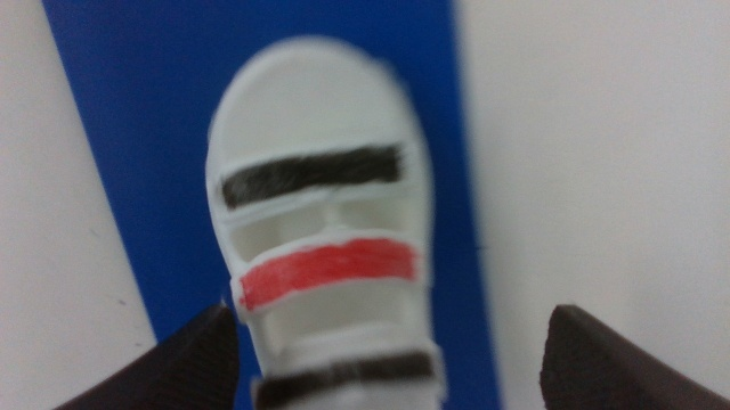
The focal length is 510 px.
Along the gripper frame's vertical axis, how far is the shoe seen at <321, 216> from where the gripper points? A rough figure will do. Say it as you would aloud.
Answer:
Up three centimetres
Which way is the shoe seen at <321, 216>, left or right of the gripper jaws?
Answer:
Left
